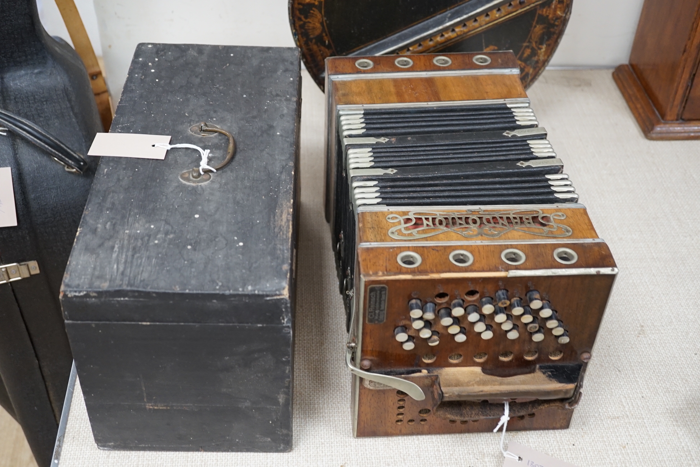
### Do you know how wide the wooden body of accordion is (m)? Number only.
0.28

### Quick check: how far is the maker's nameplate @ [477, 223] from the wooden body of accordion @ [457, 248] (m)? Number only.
0.05

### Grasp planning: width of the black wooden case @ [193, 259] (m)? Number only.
0.23

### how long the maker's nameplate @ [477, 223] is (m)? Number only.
0.20

